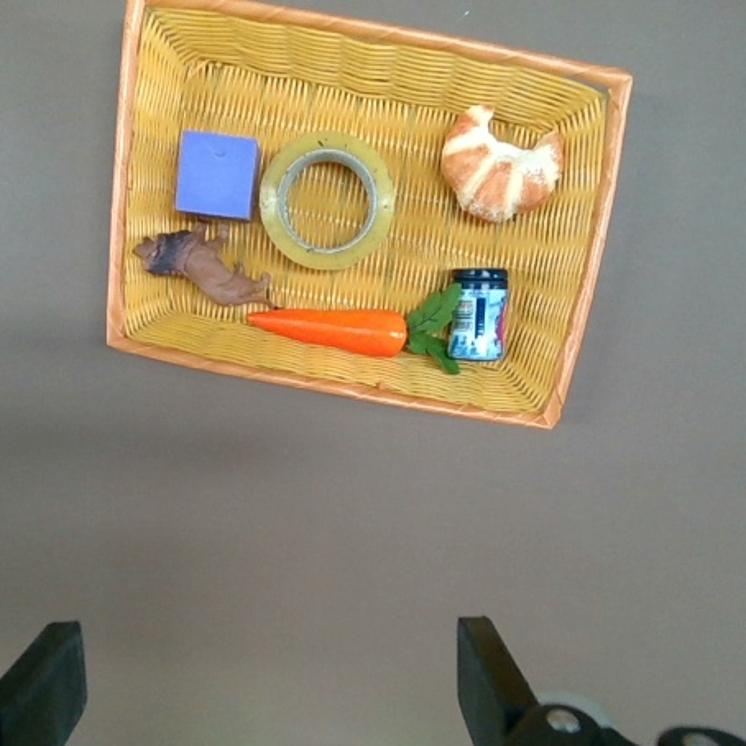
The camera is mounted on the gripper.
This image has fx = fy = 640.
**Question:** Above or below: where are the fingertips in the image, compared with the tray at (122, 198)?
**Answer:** below

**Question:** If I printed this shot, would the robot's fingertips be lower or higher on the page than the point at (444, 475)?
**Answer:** lower

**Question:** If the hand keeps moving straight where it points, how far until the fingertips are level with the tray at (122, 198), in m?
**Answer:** 0.37 meters

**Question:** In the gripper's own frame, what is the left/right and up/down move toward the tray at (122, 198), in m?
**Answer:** 0.14 meters to the left, 0.18 meters up

